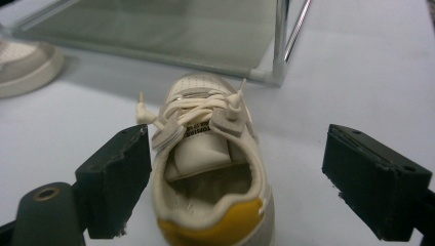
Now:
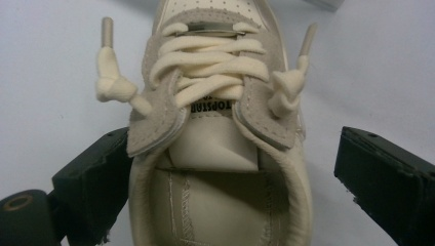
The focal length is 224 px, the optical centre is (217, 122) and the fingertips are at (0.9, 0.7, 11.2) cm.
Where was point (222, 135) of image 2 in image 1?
[206, 142]
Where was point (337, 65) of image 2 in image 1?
[288, 115]
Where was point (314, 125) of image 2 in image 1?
[281, 155]
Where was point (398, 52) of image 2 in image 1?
[327, 103]
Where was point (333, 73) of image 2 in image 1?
[287, 120]
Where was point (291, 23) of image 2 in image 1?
[253, 97]
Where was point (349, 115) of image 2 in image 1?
[304, 144]
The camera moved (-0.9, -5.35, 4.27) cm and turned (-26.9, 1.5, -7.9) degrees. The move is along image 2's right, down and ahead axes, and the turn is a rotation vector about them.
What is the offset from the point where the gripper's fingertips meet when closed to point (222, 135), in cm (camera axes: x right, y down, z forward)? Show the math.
Same point in image 1: (206, 142)
Lens distortion: small
With the camera's turn undone = (206, 142) rotated by (26.9, -1.5, 7.9) degrees = (204, 30)
Parallax in y = 30 − 135 = -105 px
Pixels from centre = 30 − 122 = -92 px
Depth = (focal length × move down − pixels from centre × move ahead) ÷ parallax = (224 × (-5.35) − (-92) × 4.27) ÷ (-105) = (-1198.4 − (-392.84)) ÷ (-105) = -805.56 ÷ (-105) = 7.7 cm
Right of the camera = (x − centre x) × depth ÷ focal length = (222 − 217) × 7.7 ÷ 224 = 0.2 cm
Down from the camera = (y − centre y) × depth ÷ focal length = (135 − 122) × 7.7 ÷ 224 = 0.4 cm
Offset = (right, down, depth) − fingertips = (0.2, 0.4, 7.7) − (0.9, 0.7, 11.2) = (-0.7, -0.3, -3.5) cm
Would closing now pinch that exact spot? maybe
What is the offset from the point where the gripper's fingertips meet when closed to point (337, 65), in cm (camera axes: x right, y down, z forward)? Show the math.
Same point in image 1: (288, 115)
Lens distortion: small
With the camera's turn undone = (288, 115) rotated by (26.9, -1.5, 7.9) degrees = (298, 12)
Parallax in y = 12 − 65 = -53 px
Pixels from centre = 12 − 122 = -110 px
Depth = (focal length × move down − pixels from centre × move ahead) ÷ parallax = (224 × (-5.35) − (-110) × 4.27) ÷ (-53) = (-1198.4 − (-469.7)) ÷ (-53) = -728.7 ÷ (-53) = 13.7 cm
Right of the camera = (x − centre x) × depth ÷ focal length = (337 − 217) × 13.7 ÷ 224 = 7.3 cm
Down from the camera = (y − centre y) × depth ÷ focal length = (65 − 122) × 13.7 ÷ 224 = -3.5 cm
Offset = (right, down, depth) − fingertips = (7.3, -3.5, 13.7) − (0.9, 0.7, 11.2) = (6.4, -4.2, 2.5) cm
Would closing now pinch that exact spot? no
